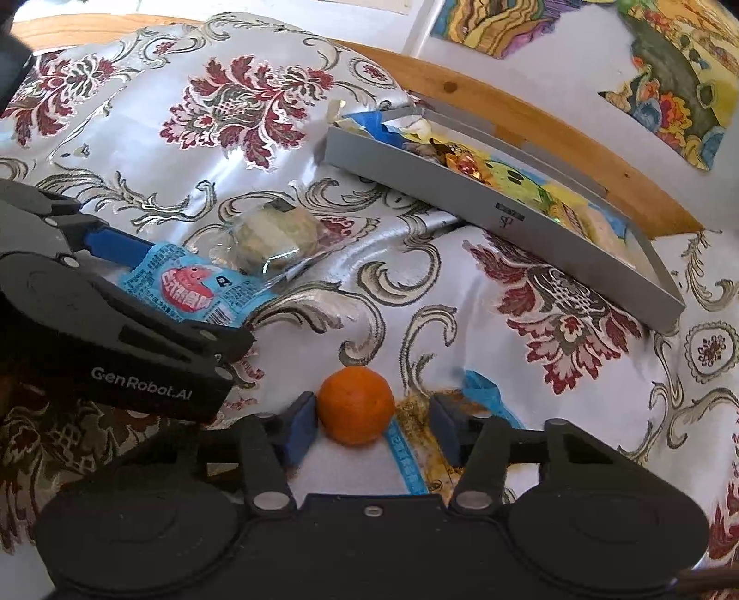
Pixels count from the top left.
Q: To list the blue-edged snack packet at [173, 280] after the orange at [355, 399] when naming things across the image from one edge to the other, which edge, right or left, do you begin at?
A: right
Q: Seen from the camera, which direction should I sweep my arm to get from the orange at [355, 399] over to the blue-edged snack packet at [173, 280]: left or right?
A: left
